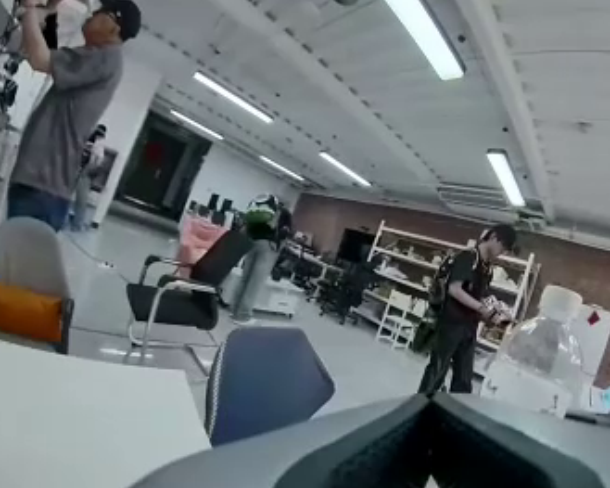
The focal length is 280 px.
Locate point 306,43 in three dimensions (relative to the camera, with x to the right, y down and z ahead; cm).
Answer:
(-12.5, -205.4, 269.3)

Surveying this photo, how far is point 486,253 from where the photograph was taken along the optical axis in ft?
5.83

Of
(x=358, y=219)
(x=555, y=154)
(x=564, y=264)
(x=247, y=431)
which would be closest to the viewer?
(x=247, y=431)

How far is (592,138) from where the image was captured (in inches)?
60.57

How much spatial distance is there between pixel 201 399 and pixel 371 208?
451.0 cm

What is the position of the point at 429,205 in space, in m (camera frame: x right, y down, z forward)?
(2.175, -0.737, 4.678)

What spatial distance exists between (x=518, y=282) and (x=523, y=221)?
104.3cm

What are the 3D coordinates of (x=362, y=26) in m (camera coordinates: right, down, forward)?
(0.338, -1.874, 2.097)

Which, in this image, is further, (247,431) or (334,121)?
(334,121)

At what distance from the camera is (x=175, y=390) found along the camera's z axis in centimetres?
51.0

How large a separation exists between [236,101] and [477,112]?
312.2cm

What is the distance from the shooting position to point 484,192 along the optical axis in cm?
367.6

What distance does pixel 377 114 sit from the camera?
338.9 cm

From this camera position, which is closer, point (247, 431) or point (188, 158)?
point (247, 431)

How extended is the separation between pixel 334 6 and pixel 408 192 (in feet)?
11.55

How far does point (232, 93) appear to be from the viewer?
149.14 inches

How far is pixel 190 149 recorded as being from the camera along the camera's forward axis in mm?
5518

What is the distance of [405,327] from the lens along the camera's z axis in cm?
410.4

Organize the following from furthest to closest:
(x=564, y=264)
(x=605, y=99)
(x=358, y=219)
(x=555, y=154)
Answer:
(x=358, y=219)
(x=564, y=264)
(x=555, y=154)
(x=605, y=99)

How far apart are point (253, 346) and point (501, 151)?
269.7cm

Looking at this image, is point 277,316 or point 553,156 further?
point 277,316

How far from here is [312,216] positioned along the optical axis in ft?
20.11

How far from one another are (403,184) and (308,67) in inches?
116.25
